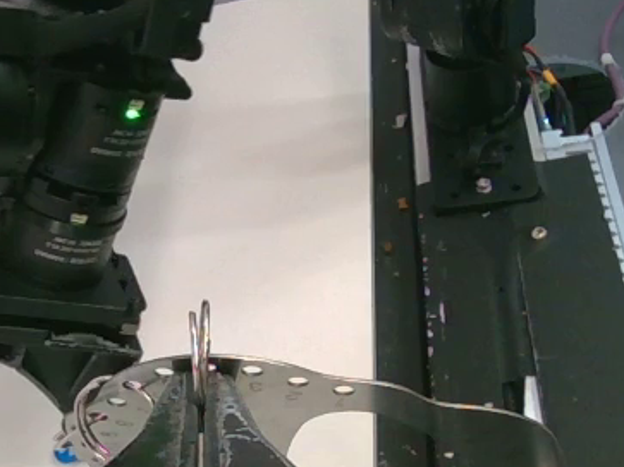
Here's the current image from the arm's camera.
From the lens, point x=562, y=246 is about 499 mm away.
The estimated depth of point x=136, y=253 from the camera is 584 mm.
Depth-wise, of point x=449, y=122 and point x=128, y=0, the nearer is point x=128, y=0.
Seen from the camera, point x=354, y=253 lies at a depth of 539 mm.
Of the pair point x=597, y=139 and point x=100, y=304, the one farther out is point x=597, y=139.
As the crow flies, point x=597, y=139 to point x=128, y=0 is 382 mm.
